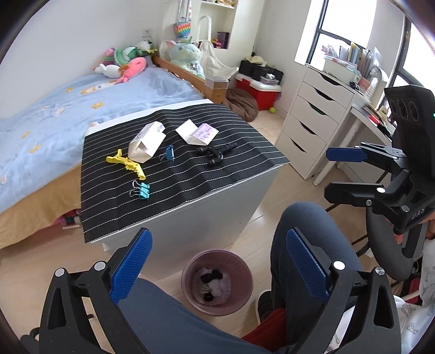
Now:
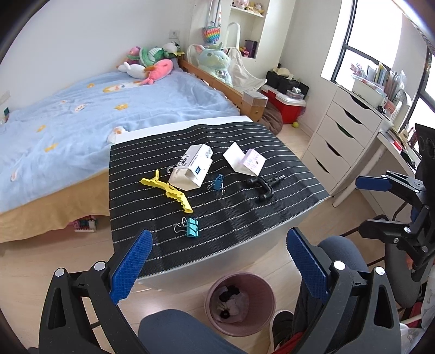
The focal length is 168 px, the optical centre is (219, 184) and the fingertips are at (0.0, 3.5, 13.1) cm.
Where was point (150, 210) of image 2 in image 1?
[111, 182]
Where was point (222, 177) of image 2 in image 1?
[173, 147]
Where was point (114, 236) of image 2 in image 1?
[83, 206]
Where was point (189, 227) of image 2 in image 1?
[141, 190]
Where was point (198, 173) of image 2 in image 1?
[150, 145]
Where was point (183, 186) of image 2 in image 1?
[140, 160]
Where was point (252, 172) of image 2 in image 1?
[203, 142]
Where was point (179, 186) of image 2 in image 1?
[137, 159]
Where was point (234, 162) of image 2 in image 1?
[187, 135]
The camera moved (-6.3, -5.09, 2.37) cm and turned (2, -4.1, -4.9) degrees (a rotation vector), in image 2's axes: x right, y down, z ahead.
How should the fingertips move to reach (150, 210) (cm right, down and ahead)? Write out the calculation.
Match in image 1: (111, 182)
Lens distortion: too large to triangulate
Depth by eye ≈ 24.1 cm
Right of the camera ≈ -10.7 cm
Down from the camera ≈ 4.0 cm
Offset = (right, down, depth) - fingertips = (-10.7, 4.0, 24.1) - (0.0, 3.5, 13.1) = (-10.7, 0.5, 11.0) cm
Is that point where the fingertips would close? no
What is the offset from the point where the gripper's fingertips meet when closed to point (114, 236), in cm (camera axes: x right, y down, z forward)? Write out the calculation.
Match in image 1: (83, 206)
Lens distortion: too large to triangulate
Depth by eye ≈ 20.4 cm
Right of the camera ≈ -15.5 cm
Down from the camera ≈ 7.7 cm
Offset = (right, down, depth) - fingertips = (-15.5, 7.7, 20.4) - (0.0, 3.5, 13.1) = (-15.5, 4.2, 7.3) cm
Is that point where the fingertips would close? no
